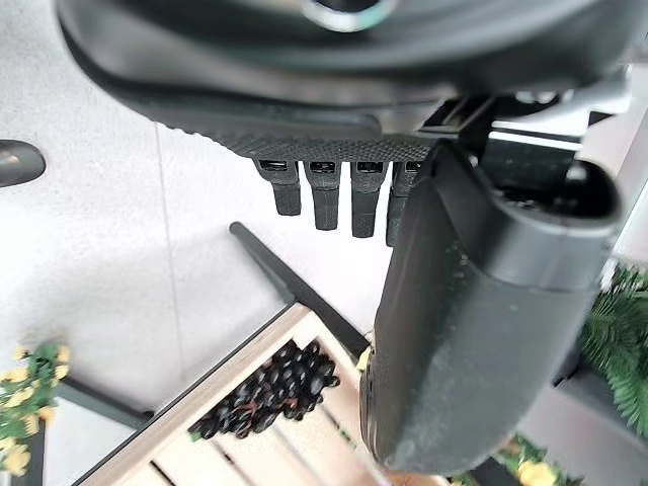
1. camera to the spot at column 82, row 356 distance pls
640 mm.
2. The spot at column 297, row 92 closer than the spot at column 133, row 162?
Yep.
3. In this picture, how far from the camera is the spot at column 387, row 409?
73 mm.
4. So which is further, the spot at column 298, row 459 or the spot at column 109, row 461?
The spot at column 298, row 459.
